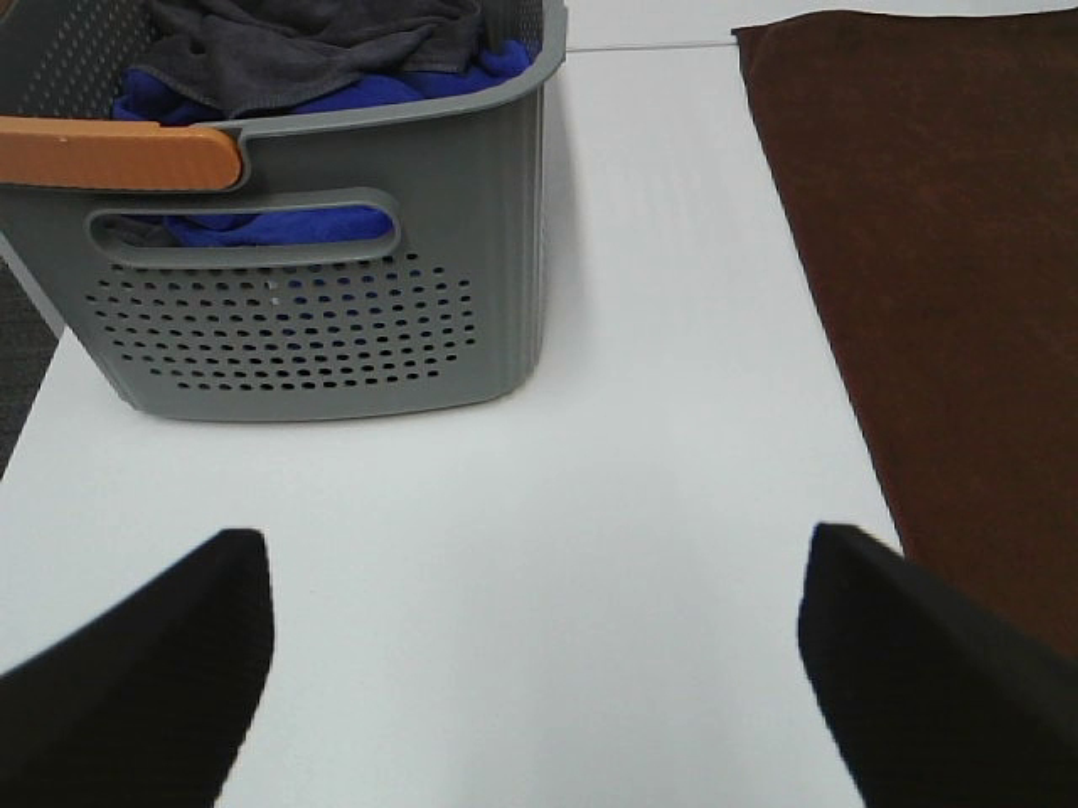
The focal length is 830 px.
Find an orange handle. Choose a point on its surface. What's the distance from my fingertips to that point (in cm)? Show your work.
Where the fingertips would meet: pixel (535, 585), depth ≈ 12.1 cm
Orange handle: pixel (118, 154), depth ≈ 29.5 cm
Ahead = object depth − fingertip depth = 29.5 − 12.1 = 17.4 cm
Right of the fingertips ≈ -14.6 cm
Down from the fingertips ≈ -10.7 cm
Straight-line distance = √(ahead² + right² + down²) = √(17.4² + (-14.6)² + (-10.7)²) = 25.1 cm
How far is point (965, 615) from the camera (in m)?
0.091
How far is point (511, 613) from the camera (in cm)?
37.2
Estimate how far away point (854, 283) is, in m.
0.504
